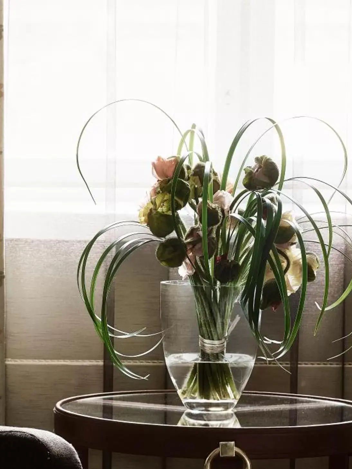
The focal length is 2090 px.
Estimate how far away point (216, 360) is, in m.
4.002
